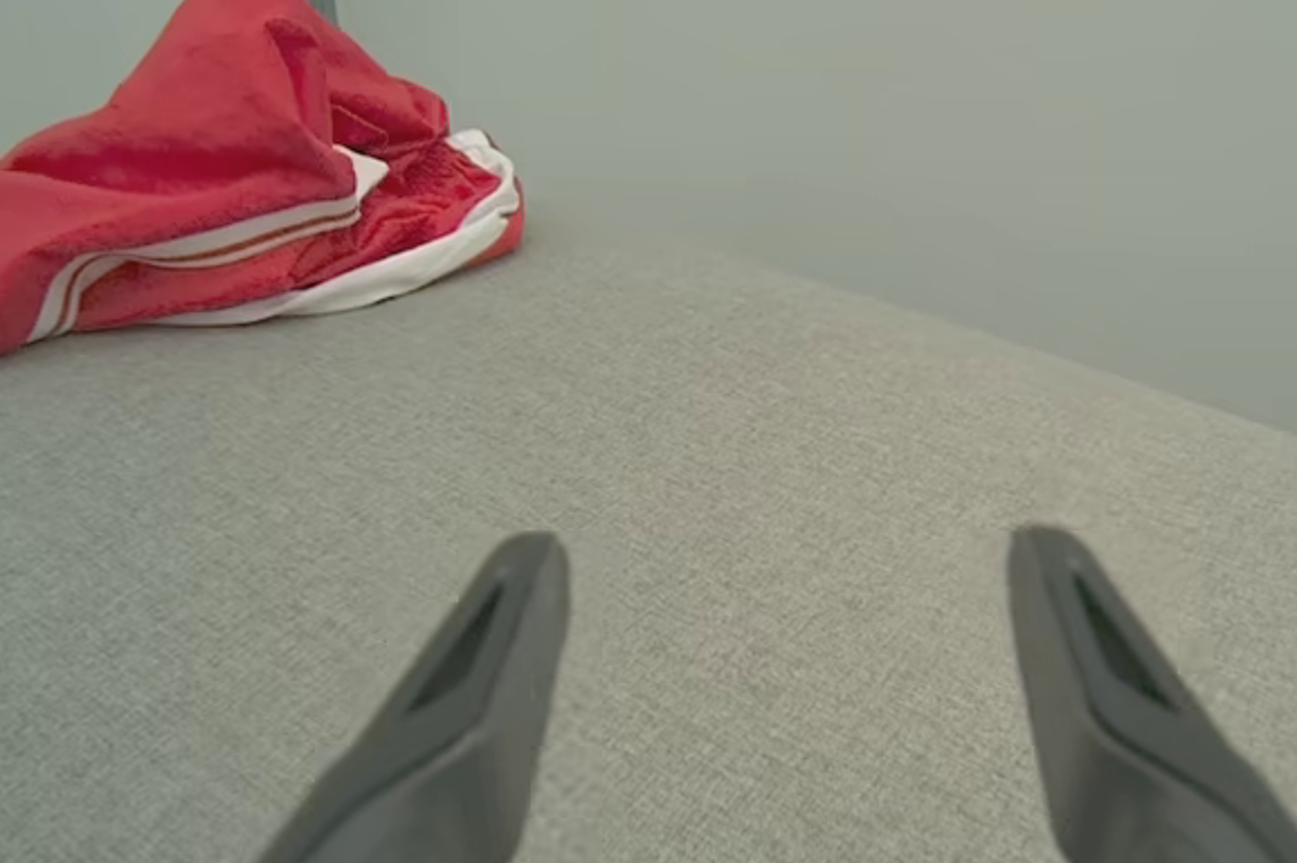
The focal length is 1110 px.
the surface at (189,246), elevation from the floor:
1.4 inches
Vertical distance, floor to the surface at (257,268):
1.0 inches
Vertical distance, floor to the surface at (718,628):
0.0 inches
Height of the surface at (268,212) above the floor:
1.8 inches
